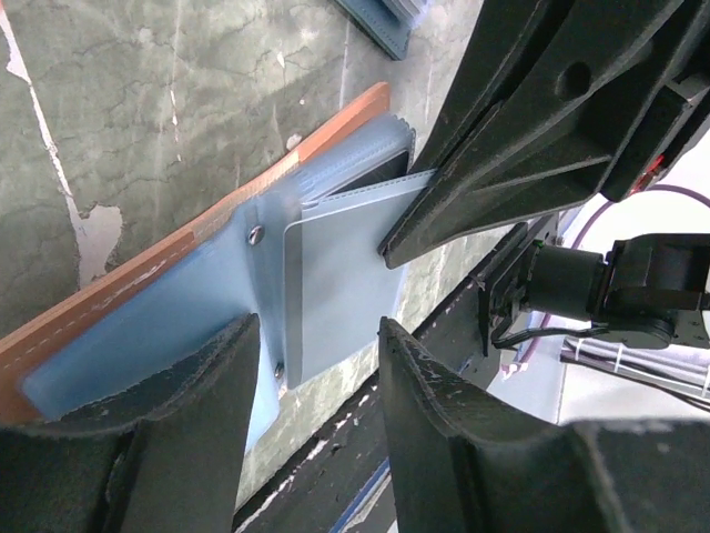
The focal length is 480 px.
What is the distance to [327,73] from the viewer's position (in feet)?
0.615

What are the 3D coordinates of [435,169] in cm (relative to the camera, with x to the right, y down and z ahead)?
(2.5, -3.1, 15.3)

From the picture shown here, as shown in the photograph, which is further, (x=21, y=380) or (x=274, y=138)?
(x=274, y=138)

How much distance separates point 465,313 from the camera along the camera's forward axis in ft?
1.193

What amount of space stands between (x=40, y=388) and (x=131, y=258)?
0.041 meters

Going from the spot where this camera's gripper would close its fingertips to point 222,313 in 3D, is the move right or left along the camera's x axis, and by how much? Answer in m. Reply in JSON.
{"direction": "left", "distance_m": 0.029}

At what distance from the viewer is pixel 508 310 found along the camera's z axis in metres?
0.408

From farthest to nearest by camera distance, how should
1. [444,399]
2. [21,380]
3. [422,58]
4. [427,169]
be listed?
[422,58] > [427,169] > [21,380] > [444,399]

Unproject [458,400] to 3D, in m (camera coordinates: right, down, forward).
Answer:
(0.018, 0.023, 0.084)

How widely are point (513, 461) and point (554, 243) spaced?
20.59 inches

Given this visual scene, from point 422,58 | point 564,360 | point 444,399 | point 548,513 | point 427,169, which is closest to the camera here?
point 548,513

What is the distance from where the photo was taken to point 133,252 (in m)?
0.134

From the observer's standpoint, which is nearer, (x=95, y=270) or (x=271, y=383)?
(x=95, y=270)

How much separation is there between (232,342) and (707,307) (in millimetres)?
352

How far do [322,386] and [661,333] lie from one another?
0.279 m

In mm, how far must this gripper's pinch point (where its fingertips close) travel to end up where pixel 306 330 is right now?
26

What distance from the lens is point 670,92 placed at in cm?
13.4

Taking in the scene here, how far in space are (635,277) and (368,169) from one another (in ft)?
1.017

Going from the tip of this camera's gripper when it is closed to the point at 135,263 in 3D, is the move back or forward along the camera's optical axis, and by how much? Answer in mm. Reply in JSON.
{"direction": "back", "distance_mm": 19}

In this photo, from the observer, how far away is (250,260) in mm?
148

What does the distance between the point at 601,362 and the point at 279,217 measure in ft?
2.380

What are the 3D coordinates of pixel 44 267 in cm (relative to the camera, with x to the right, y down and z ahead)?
(-7.7, 0.0, 11.4)

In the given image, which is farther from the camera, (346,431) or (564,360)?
(564,360)

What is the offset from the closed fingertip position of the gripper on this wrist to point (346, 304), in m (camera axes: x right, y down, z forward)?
(0.008, -0.004, 0.031)

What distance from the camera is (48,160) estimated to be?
0.111m

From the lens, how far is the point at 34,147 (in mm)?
108

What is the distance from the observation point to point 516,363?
497 mm
